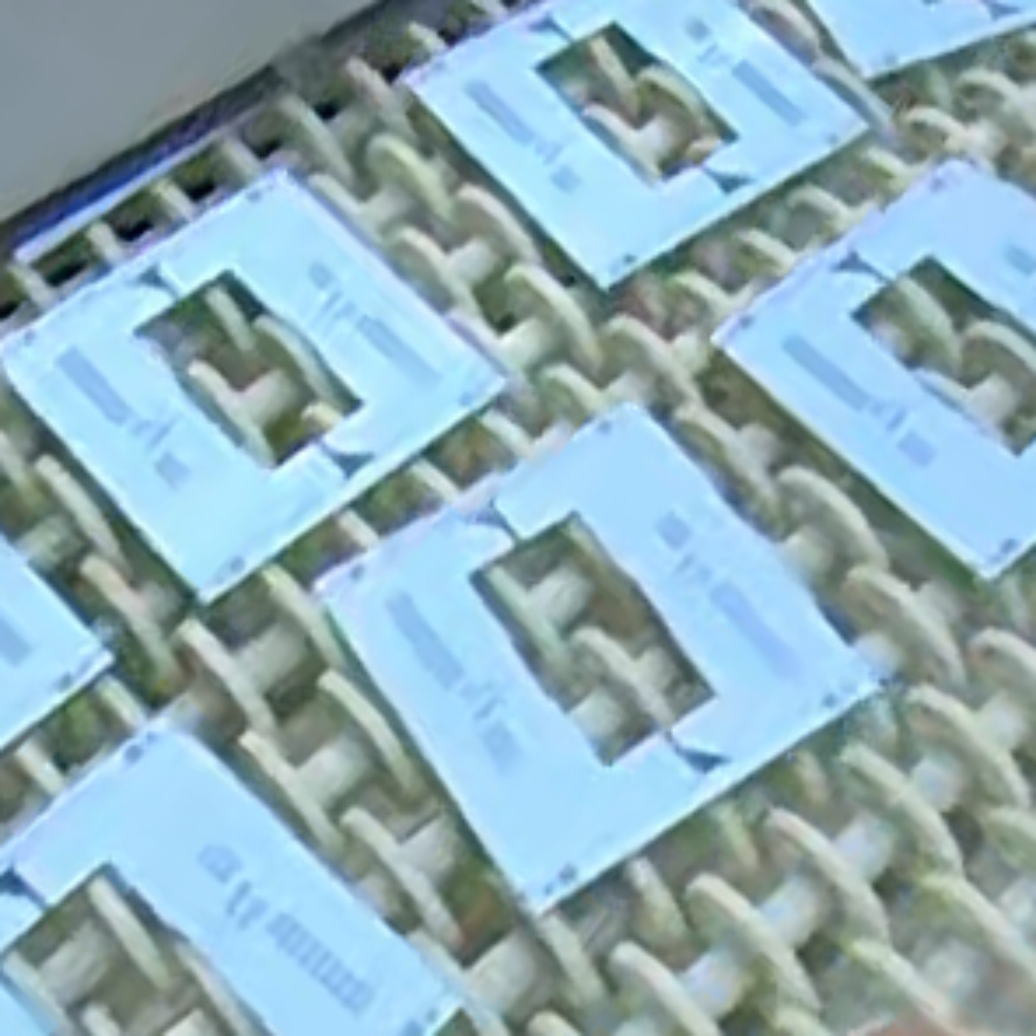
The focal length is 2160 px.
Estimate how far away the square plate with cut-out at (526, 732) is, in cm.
54.7
